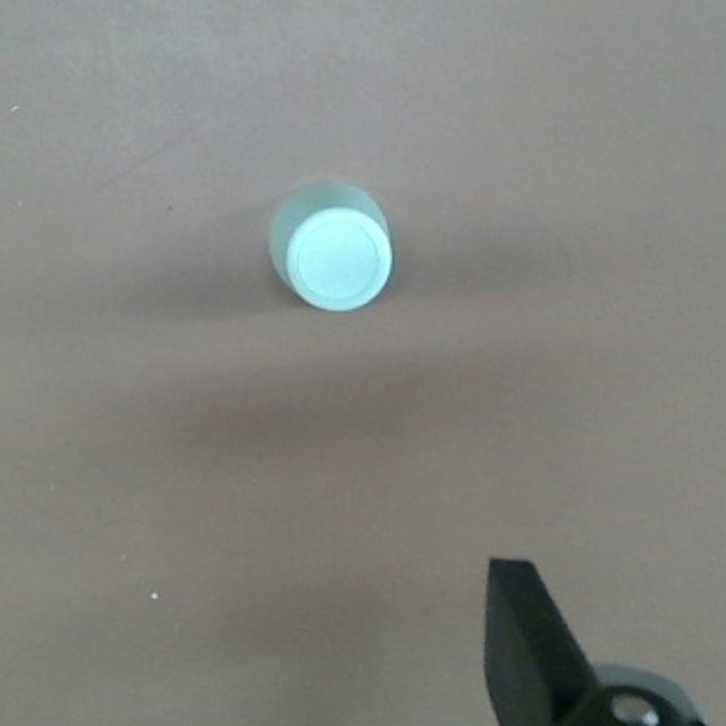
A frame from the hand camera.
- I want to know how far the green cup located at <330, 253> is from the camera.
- 47.8 cm
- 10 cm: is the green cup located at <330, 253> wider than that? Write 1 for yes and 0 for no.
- 0
